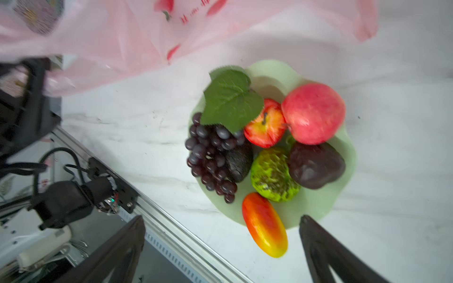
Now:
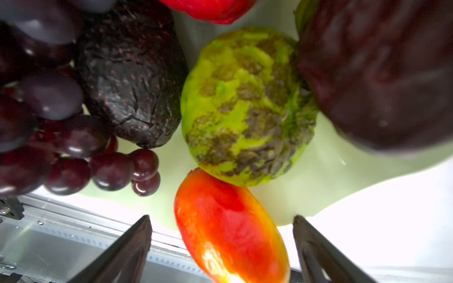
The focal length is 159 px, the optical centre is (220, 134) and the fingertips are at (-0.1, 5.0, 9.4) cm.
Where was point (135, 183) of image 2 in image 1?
[226, 196]
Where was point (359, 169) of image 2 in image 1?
[315, 202]
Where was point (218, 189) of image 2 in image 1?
[261, 199]
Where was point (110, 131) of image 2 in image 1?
[227, 173]
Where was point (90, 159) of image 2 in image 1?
[220, 180]
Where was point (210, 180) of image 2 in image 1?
[258, 196]
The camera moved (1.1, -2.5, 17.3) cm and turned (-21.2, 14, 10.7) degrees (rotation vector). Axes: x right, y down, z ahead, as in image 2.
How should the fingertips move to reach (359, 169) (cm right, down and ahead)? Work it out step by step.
In image 1: (315, 202)
Lens distortion: small
Without the rotation = (315, 202) rotated by (21.2, -14, -10.7) degrees = (268, 124)
Parallax in x = 268 - 359 = -91 px
Pixels from centre = 268 - 220 = 48 px
Depth = (focal length · move right - pixels from centre · move ahead) / parallax = (159 · 1.1 - 48 · 17.3) / (-91) = (174.9 - 830.4) / (-91) = -655.5 / (-91) = 7.2 cm
Right of the camera = (x - centre x) · depth / focal length = (359 - 220) · 7.2 / 159 = 6.3 cm
Down from the camera = (y - centre y) · depth / focal length = (169 - 134) · 7.2 / 159 = 1.6 cm
From the fingertips = (right, down, depth) - fingertips = (6.3, 1.6, 7.2) - (-0.1, 5.0, 9.4) = (6.4, -3.4, -2.2) cm
If I closed now, would that point be between the fingertips? no
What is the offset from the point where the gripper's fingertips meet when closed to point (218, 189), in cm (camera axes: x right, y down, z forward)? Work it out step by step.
In image 1: (261, 199)
Lens distortion: small, but non-square pixels can throw off triangulation
Depth ≈ 7.7 cm
Right of the camera ≈ -0.1 cm
Down from the camera ≈ 2.5 cm
From the fingertips = (right, down, depth) - fingertips = (-0.1, 2.5, 7.7) - (-0.1, 5.0, 9.4) = (0.0, -2.5, -1.7) cm
If I closed now, would that point be between the fingertips? no
